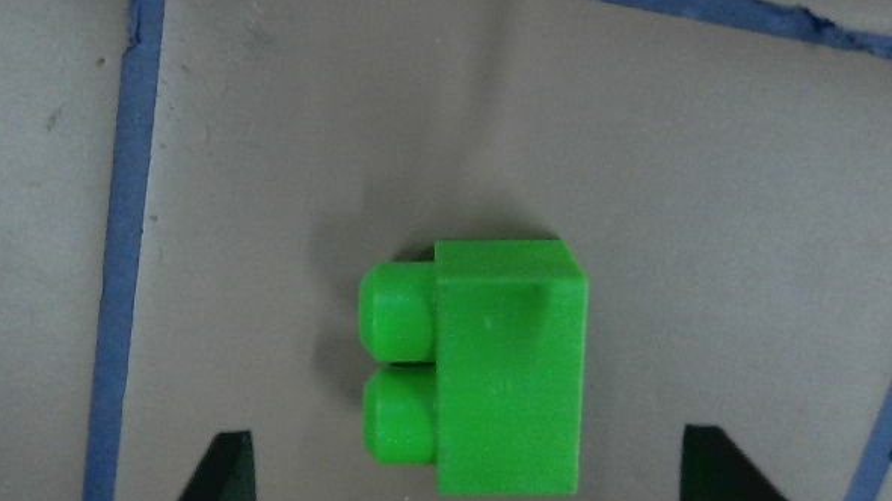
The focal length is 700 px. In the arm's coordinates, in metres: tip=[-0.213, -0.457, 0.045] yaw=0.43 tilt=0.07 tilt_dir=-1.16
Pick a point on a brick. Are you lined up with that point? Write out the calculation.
Brick: pixel (507, 373)
Spot straight below the gripper: (458, 401)
Error right in the picture ~ 0.012 m
Error up in the picture ~ 0.008 m
Picture right, in the arm's axes = (cos(yaw), sin(yaw)) = (cos(0.43), sin(0.43)) = (0.909, 0.417)
Picture up, in the arm's axes = (-sin(yaw), cos(yaw)) = (-0.417, 0.909)
Move = error right * picture right + error up * picture up = 0.012 * (0.909, 0.417) + 0.008 * (-0.417, 0.909) = (0.008, 0.012) m
Goal = tip + move = (-0.213, -0.457) + (0.008, 0.012) = (-0.205, -0.445) m
Length of the move = sqrt(0.008**2 + 0.012**2) = 0.014 m
Lined up (within 0.02 m)? 0.014 < 0.02, so yes
